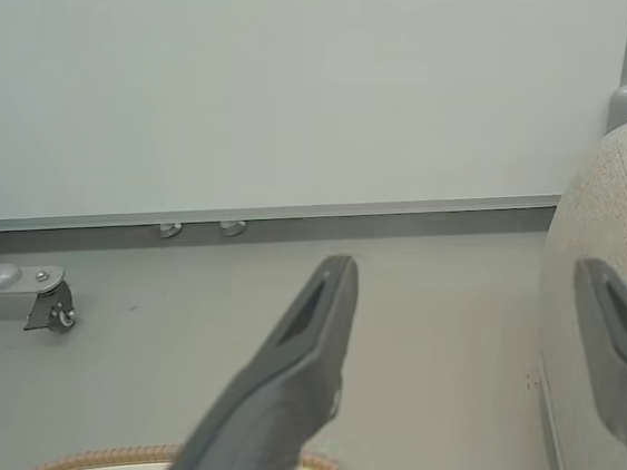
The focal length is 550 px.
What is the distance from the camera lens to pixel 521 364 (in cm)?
59.7

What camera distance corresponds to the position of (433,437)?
56.0 cm

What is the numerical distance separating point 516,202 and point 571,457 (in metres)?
0.444

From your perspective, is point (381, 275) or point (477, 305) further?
point (381, 275)

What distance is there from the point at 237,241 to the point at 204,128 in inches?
8.11

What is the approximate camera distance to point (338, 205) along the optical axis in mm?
779

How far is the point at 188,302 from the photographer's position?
801 millimetres

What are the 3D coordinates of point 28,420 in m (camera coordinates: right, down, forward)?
(-0.317, 0.211, 0.703)

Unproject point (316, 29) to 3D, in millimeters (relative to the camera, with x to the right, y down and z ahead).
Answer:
(4, -231, 624)

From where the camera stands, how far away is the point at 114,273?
881 millimetres

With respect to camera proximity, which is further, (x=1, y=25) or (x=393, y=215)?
(x=393, y=215)

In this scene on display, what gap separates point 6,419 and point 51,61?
0.416 m

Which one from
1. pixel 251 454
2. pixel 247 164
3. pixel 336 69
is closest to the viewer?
pixel 251 454

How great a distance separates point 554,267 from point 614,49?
13.18 inches

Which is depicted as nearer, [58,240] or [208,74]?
[208,74]

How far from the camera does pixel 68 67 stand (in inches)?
28.09

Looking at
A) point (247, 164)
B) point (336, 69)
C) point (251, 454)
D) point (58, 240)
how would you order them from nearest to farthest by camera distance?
1. point (251, 454)
2. point (336, 69)
3. point (247, 164)
4. point (58, 240)

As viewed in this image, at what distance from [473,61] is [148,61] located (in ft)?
1.245

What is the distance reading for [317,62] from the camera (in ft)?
2.133

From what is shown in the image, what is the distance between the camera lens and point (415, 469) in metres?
0.539

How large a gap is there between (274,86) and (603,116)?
0.406 metres

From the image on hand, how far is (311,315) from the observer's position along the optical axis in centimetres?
9.5

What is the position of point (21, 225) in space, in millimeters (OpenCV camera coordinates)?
(-415, -14, 903)
